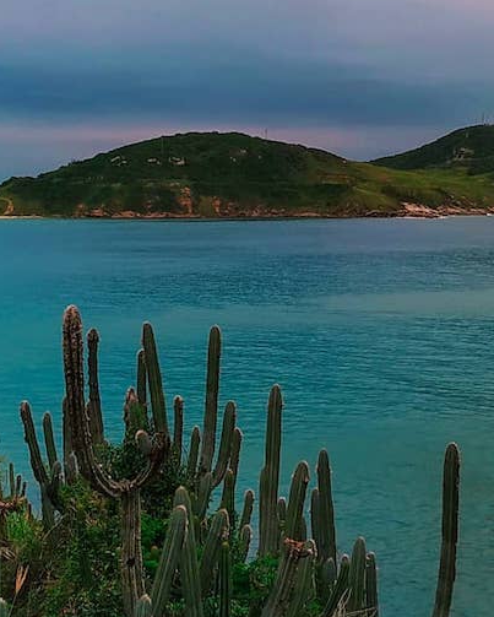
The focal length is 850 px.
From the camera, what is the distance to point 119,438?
2525 cm

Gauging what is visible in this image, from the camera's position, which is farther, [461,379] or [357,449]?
[461,379]

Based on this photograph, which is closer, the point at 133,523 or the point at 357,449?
the point at 133,523

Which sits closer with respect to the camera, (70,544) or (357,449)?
(70,544)

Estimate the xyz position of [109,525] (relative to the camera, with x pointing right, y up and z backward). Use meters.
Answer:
(-1.32, -2.10, -8.52)

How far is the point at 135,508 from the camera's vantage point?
253 inches

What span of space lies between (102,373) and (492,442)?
59.1 ft

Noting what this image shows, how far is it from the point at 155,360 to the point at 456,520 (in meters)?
4.51

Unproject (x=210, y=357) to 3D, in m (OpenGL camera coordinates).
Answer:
(-0.45, -0.61, -10.70)

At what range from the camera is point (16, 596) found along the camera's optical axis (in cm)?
856

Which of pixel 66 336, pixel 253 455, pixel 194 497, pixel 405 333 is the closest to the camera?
pixel 66 336

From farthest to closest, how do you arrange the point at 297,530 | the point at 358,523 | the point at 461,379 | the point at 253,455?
the point at 461,379, the point at 253,455, the point at 358,523, the point at 297,530

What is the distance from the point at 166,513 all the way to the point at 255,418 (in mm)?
18917

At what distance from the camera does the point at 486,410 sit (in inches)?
1153

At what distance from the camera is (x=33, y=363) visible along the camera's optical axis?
39971mm

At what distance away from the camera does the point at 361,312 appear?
5578cm

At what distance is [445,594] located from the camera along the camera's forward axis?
301 inches

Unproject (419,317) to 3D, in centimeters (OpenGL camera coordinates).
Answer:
(1101, -55, -5364)

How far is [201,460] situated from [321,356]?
29904 mm

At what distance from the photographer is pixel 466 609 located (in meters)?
15.0

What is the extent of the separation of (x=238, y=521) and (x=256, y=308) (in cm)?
4479

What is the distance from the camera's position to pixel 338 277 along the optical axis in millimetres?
78612

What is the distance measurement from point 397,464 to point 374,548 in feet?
20.2
